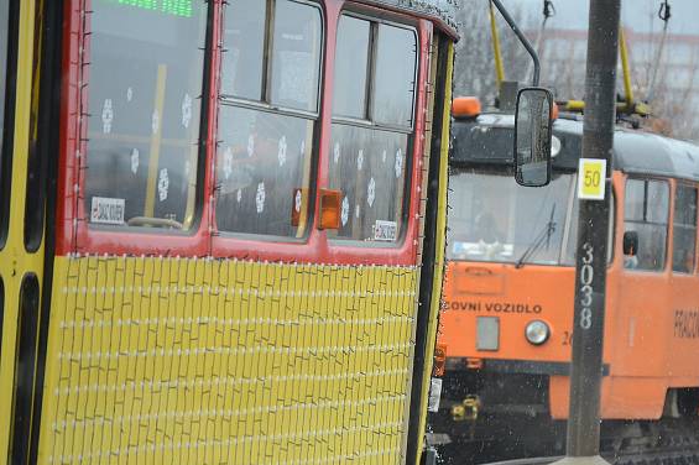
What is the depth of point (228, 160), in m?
9.855
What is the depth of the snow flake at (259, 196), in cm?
1017.9
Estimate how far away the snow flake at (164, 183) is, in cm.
929.4
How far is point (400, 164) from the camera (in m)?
11.861
